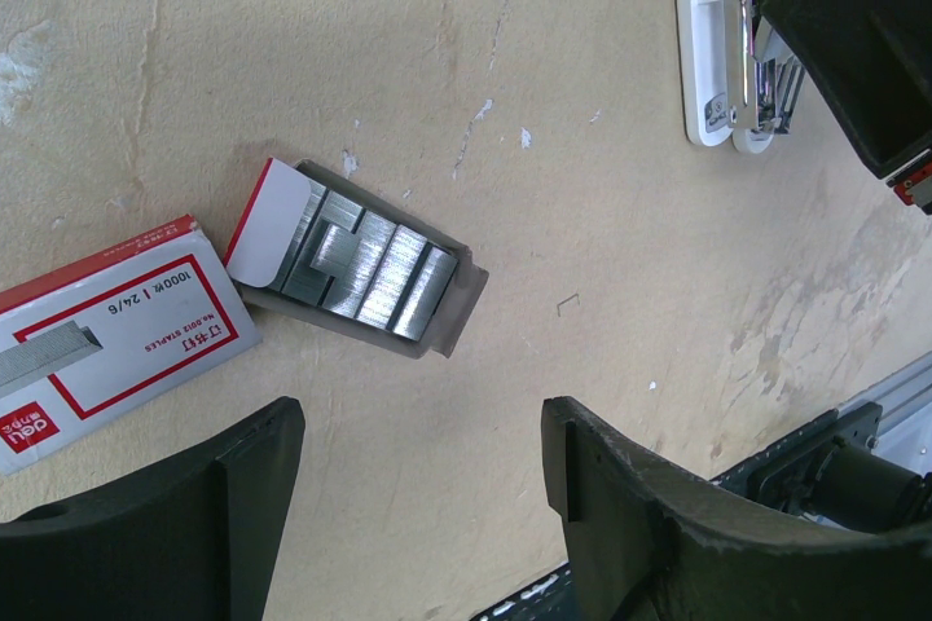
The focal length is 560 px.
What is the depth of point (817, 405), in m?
0.452
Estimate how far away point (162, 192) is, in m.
0.148
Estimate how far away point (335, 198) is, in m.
0.167
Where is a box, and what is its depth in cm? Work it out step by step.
Position in the image: (31, 365)
Opposite edges: (41, 277), (114, 418)
Size in pixels = √((114 − 41)² + (418 − 277)²) = 159 px
Real size ≈ 3.9 cm
Distance = focal length × real size / size in pixels = 560 × 3.9 / 159 = 13.7 cm
